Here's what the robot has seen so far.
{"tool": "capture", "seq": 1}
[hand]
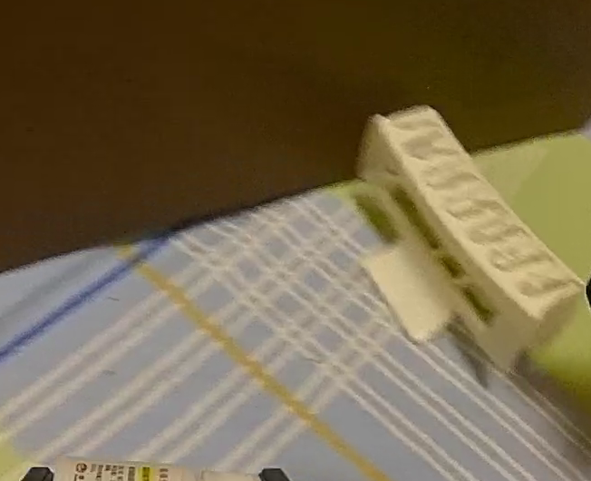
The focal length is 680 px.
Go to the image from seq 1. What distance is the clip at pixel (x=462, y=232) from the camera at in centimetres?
19.5
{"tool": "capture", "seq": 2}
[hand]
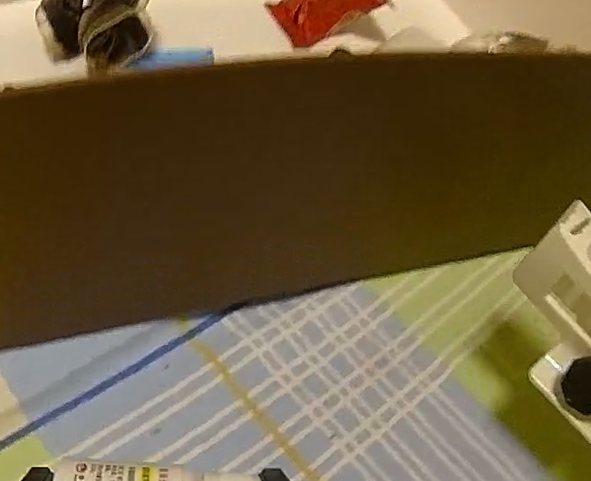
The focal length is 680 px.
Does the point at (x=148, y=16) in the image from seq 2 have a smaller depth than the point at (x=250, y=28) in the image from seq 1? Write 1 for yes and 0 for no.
0
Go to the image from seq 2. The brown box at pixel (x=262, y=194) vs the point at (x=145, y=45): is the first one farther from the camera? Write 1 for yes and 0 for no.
0
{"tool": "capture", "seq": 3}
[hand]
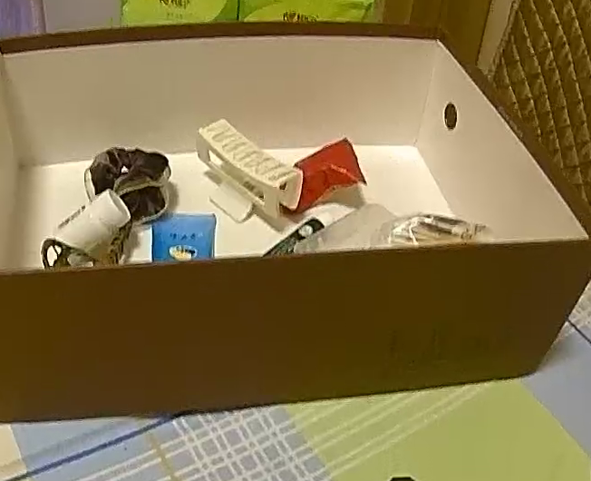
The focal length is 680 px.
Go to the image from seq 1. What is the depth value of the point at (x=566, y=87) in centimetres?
27.8
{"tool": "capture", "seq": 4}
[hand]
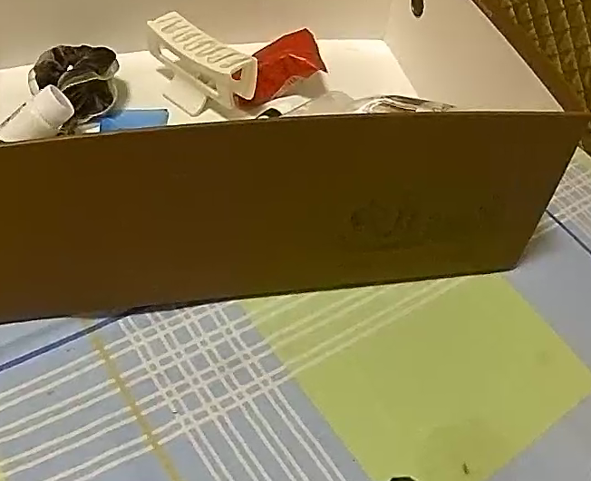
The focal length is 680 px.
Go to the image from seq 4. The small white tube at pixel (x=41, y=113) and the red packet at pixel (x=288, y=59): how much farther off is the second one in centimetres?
6.8
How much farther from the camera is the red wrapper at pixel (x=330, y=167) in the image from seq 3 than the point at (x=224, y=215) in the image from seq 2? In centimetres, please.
27.1
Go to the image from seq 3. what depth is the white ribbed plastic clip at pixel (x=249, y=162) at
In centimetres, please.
46.1
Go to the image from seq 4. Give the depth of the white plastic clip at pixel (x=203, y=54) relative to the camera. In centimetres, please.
42.1
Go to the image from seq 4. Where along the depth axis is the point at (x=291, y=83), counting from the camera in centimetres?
46.0
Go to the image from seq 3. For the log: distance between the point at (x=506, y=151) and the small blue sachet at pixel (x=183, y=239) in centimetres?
22.4
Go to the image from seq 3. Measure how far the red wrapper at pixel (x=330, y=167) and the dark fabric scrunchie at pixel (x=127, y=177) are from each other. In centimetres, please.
14.3
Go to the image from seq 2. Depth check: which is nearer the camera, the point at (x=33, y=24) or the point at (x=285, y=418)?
point at (x=285, y=418)
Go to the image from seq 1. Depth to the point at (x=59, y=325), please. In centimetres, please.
19.0
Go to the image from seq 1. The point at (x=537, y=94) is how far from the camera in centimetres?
27.1
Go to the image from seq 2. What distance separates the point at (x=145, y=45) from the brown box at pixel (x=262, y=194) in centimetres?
16.6
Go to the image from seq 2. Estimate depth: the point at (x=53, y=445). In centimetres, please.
21.0
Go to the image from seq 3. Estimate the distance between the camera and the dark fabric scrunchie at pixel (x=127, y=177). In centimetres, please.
44.2
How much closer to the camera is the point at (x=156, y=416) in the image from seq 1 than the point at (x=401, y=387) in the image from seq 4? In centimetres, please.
14.6
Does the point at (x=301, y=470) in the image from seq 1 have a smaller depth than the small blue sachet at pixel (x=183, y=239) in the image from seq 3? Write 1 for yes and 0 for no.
1
